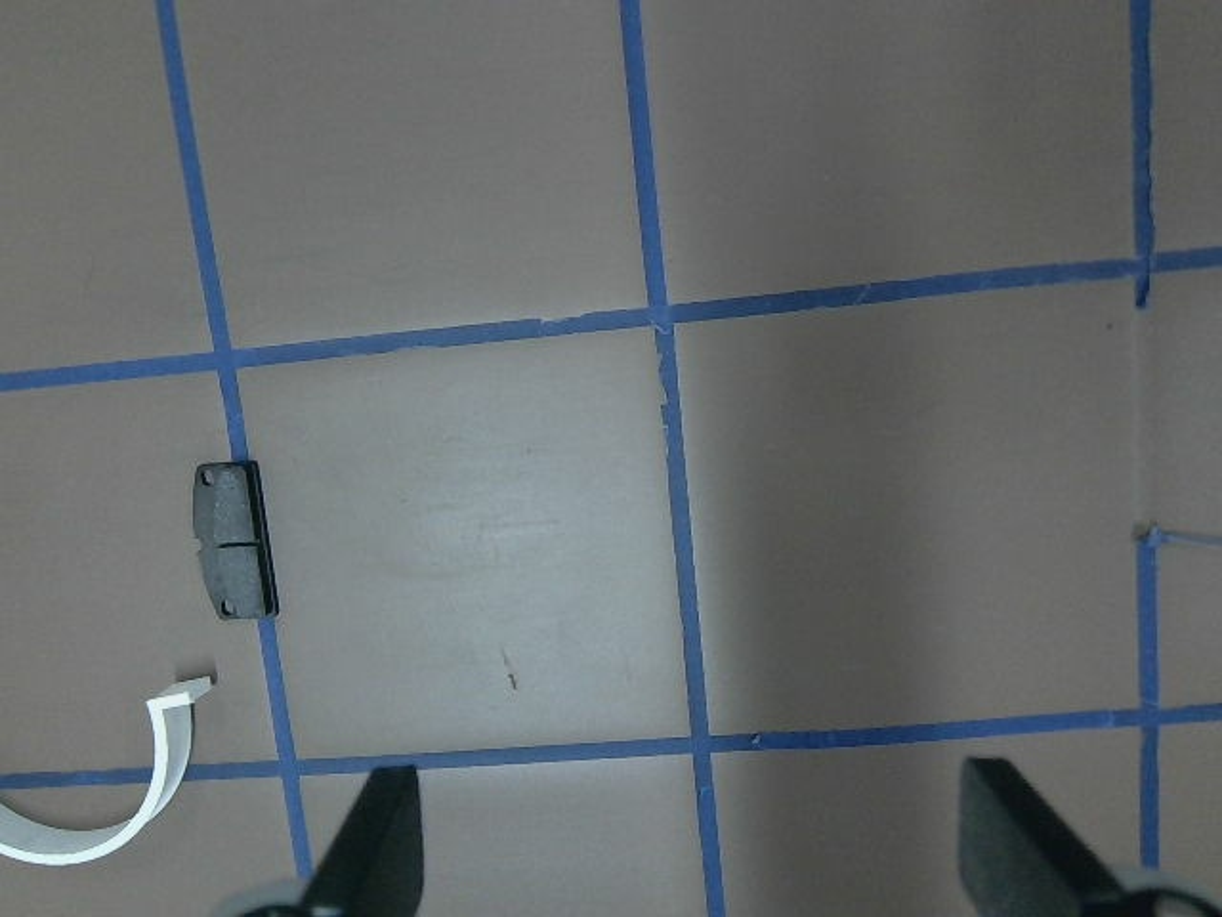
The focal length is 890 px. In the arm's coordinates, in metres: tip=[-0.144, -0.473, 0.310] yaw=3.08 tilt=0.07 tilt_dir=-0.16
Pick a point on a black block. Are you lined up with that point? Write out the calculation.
Black block: at (235, 541)
Where the gripper would land: (686, 505)
Gap right in the picture: about -0.249 m
Gap up in the picture: about -0.015 m
Picture right, in the arm's axes = (cos(yaw), sin(yaw)) = (cos(3.08), sin(3.08)) = (-0.998, 0.062)
Picture up, in the arm's axes = (-sin(yaw), cos(yaw)) = (-0.062, -0.998)
Move = gap right * picture right + gap up * picture up = -0.249 * (-0.998, 0.062) + (-0.015) * (-0.062, -0.998) = (0.249, 0.000) m
Goal = tip + move = (-0.144, -0.473) + (0.249, 0.000) = (0.105, -0.473) m
Length of the move = sqrt(0.249^2 + 0.000^2) = 0.249 m
Lined up (within 0.02 m)? 0.249 >= 0.02, so no
